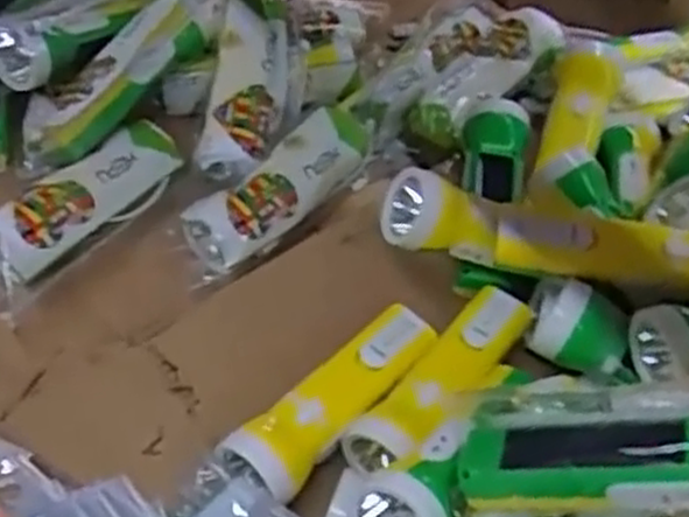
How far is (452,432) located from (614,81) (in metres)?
0.344

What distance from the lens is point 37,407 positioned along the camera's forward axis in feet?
1.869

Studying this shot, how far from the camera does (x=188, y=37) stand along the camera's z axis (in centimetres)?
71.2

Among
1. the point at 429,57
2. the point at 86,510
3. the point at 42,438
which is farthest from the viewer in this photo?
the point at 429,57

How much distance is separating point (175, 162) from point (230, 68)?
8.5 cm

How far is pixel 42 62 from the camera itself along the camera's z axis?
67.3 cm

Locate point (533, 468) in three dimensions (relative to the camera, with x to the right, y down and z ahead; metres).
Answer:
(0.096, 0.107, 0.460)

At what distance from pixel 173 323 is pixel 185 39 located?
0.232 meters

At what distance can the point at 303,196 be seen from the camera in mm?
667

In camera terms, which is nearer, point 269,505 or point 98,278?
point 269,505

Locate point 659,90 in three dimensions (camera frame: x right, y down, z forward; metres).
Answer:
(0.262, -0.140, 0.755)

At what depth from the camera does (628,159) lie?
0.680 m

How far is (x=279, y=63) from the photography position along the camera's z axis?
0.715 metres

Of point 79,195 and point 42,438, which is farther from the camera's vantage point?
point 79,195

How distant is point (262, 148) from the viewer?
2.264 feet

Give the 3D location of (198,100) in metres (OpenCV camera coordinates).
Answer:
(-0.120, -0.129, 0.739)

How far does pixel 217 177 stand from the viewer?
2.249 feet

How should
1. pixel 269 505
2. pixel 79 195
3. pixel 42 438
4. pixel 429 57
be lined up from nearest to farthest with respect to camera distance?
pixel 269 505
pixel 42 438
pixel 79 195
pixel 429 57

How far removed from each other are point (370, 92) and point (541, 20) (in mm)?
163

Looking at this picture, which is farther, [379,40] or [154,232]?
[379,40]

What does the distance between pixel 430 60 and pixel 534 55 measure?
0.087 m

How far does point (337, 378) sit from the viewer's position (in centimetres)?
57.1

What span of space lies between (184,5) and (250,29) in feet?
0.180
